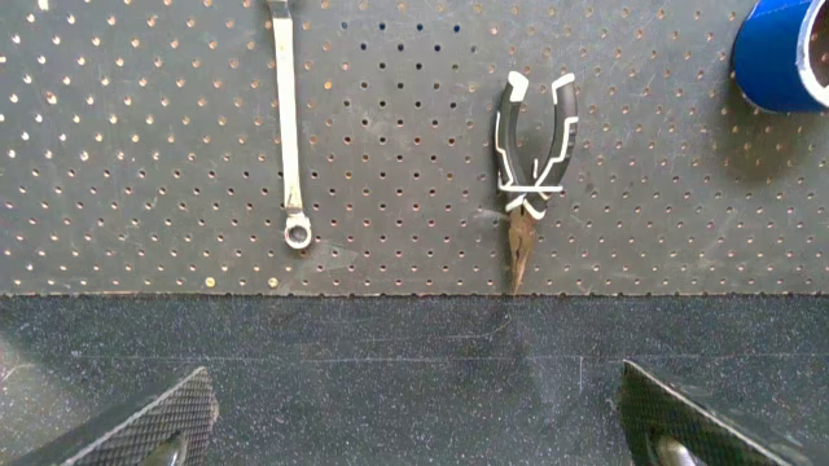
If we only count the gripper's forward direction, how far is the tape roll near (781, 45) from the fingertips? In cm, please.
23 cm
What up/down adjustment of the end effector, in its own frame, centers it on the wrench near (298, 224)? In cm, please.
7 cm down
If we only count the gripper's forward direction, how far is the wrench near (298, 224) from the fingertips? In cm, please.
22 cm
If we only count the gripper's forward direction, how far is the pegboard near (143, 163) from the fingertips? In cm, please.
22 cm
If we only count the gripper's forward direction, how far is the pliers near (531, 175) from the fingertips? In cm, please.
25 cm
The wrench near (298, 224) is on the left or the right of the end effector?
Left
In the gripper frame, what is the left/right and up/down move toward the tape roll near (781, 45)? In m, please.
0.22 m to the right / 0.06 m up
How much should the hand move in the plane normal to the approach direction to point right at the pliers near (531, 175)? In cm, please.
8 cm to the right / 3 cm down
